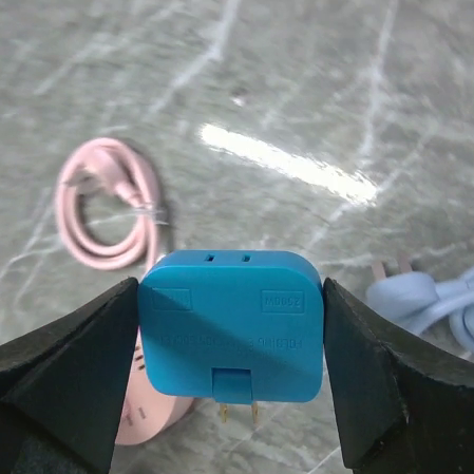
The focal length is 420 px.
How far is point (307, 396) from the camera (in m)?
0.14
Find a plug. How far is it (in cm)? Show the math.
Location: (232, 319)
Edges: (231, 250), (231, 403)
Apparent size = 403 − 250 = 153 px
Physical size ≈ 5.5 cm
Depth = focal length × physical size ÷ apparent size = 420 × 5.5 ÷ 153 = 15.1 cm
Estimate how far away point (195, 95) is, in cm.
29.7
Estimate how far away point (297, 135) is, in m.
0.27
